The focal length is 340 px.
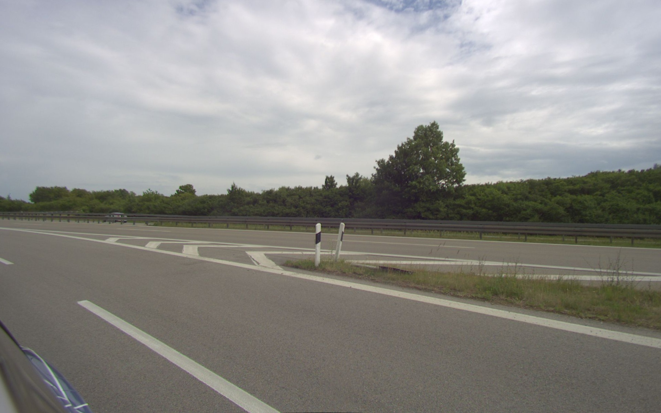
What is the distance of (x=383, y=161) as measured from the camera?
40.5 m

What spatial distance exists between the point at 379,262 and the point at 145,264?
621 centimetres

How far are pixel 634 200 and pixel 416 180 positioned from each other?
18629 millimetres

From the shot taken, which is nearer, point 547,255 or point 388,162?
point 547,255

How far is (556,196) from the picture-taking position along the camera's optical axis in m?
35.4

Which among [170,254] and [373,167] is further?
[373,167]

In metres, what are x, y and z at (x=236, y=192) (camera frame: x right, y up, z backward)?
(-13.56, 1.97, -52.60)

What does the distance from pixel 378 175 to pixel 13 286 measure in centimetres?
4041

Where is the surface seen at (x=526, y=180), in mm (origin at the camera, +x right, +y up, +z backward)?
(21605, 2629, -36815)

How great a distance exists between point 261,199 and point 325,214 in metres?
12.1

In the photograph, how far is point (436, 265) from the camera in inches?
345

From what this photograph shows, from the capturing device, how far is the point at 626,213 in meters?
28.4

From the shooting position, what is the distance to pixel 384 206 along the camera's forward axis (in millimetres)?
42347

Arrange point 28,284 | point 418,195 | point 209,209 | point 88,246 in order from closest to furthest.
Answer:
1. point 28,284
2. point 88,246
3. point 418,195
4. point 209,209

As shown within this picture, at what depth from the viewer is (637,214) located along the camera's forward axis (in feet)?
91.8

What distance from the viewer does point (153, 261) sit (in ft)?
31.9

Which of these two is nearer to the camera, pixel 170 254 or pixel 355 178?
pixel 170 254

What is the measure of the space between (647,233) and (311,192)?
126 feet

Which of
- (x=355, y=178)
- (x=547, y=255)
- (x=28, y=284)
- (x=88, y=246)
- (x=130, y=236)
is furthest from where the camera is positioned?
(x=355, y=178)

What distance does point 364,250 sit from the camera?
12.1 meters

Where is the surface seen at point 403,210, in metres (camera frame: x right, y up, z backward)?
(9.12, -0.62, -40.04)

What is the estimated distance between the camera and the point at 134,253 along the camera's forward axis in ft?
38.0

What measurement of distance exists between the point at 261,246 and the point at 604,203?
3201 centimetres
